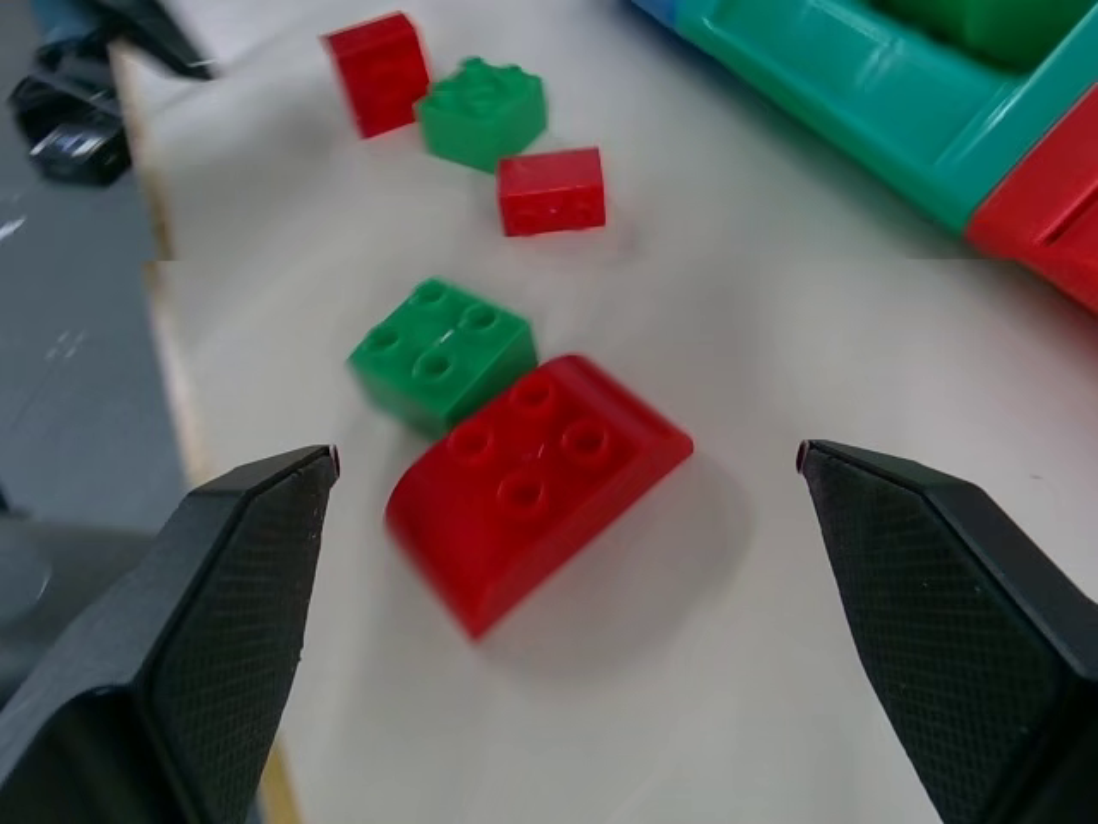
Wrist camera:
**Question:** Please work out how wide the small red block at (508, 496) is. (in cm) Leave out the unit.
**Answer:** 3.4

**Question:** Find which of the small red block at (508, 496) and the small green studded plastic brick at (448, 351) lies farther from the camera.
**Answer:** small green studded plastic brick

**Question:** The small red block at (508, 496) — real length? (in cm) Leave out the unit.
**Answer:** 5.6

